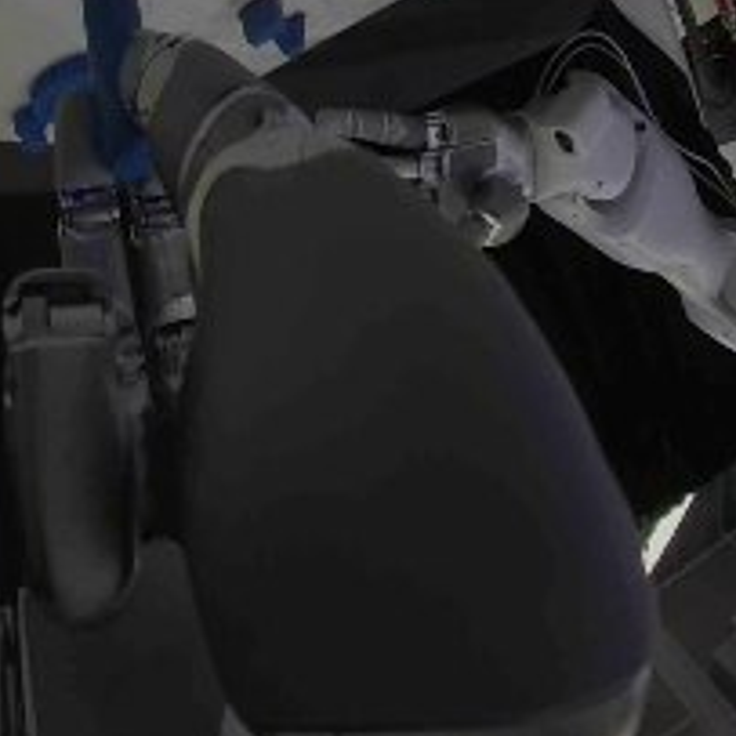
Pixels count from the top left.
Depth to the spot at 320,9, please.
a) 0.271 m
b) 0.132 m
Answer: a
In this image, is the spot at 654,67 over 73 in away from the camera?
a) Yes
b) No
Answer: b
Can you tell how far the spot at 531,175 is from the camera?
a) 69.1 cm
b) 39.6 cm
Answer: b
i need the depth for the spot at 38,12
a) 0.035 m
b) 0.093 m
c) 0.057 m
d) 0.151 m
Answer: d
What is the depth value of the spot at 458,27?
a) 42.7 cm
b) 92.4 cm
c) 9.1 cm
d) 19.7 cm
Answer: a
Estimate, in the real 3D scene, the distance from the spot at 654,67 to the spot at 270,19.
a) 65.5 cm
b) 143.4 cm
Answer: b
